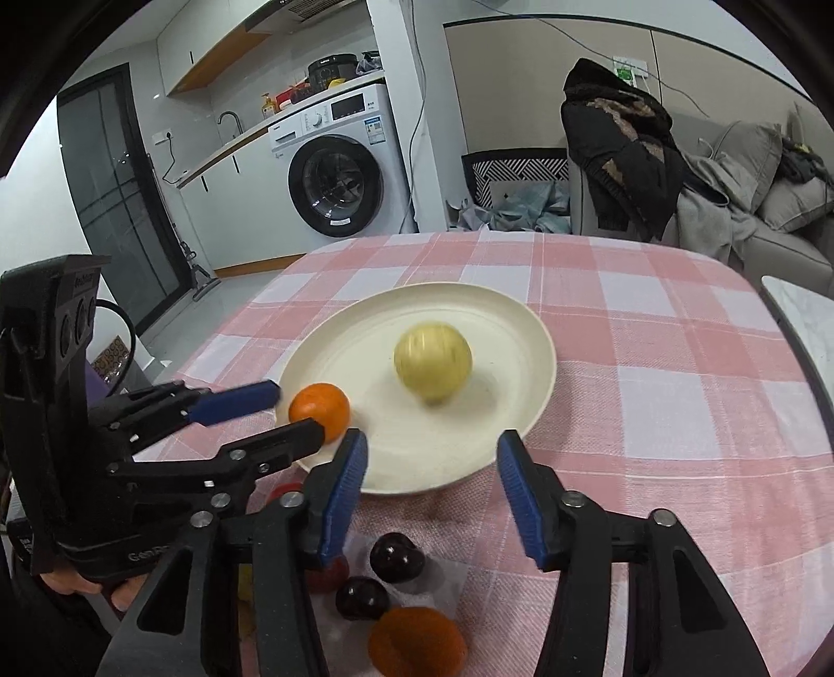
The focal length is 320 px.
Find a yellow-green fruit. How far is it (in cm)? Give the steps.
Location: (432, 359)
Endpoints: (405, 332), (462, 388)
Span in pixels = √((462 − 405)² + (388 − 332)²) = 80 px
True span ≈ 4.8 cm
Depth = focal length × true span / span in pixels = 320 × 4.8 / 80 = 19.2 cm
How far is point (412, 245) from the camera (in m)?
0.438
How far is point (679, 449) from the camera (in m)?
0.146
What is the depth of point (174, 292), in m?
1.711
